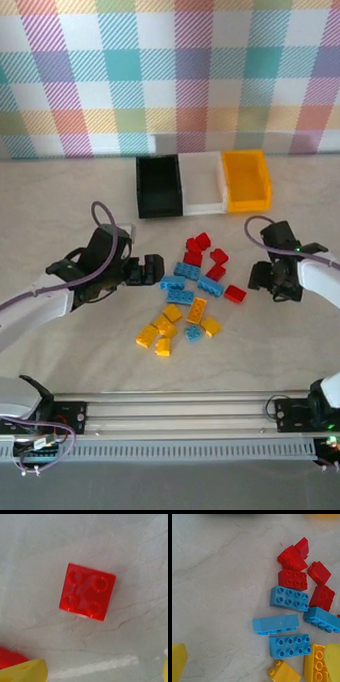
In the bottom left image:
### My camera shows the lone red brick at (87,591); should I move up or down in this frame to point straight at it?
Up.

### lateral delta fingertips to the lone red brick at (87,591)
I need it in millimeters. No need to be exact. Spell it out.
Left eleven millimetres.

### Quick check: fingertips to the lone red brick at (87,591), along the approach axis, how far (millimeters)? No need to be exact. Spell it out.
Twenty-five millimetres.

